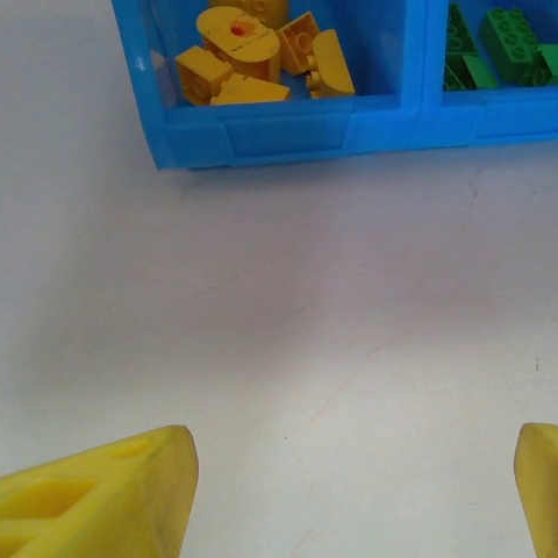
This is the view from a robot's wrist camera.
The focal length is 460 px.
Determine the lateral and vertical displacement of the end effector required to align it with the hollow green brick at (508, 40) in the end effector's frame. That's 12.0 cm to the right and 8.6 cm up.
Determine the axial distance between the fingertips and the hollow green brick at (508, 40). That'd be 32.7 cm.
